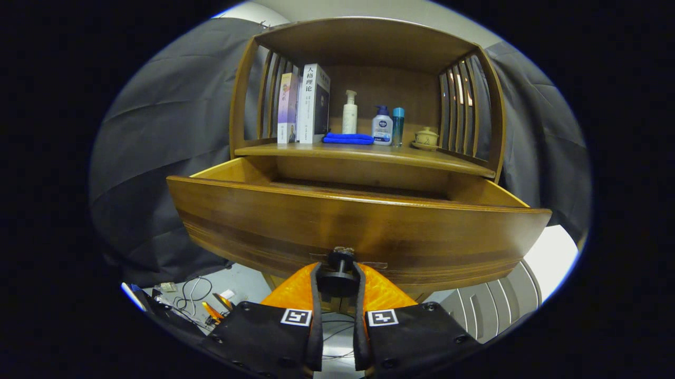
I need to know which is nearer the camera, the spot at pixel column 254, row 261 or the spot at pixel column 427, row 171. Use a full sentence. When the spot at pixel column 254, row 261 and the spot at pixel column 427, row 171 are compared by distance to the camera, the closer is the spot at pixel column 254, row 261.
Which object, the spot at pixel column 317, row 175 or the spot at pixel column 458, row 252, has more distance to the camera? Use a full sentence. Between the spot at pixel column 317, row 175 and the spot at pixel column 458, row 252, the one lying at greater depth is the spot at pixel column 317, row 175.
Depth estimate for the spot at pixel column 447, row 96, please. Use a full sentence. The scene depth at the spot at pixel column 447, row 96 is 0.414 metres.
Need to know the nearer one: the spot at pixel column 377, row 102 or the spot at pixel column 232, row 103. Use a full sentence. Looking at the spot at pixel column 377, row 102 and the spot at pixel column 232, row 103, what sits nearer the lens is the spot at pixel column 232, row 103.
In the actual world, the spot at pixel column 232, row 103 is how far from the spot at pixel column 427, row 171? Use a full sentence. The Euclidean distance from the spot at pixel column 232, row 103 to the spot at pixel column 427, row 171 measures 0.504 metres.
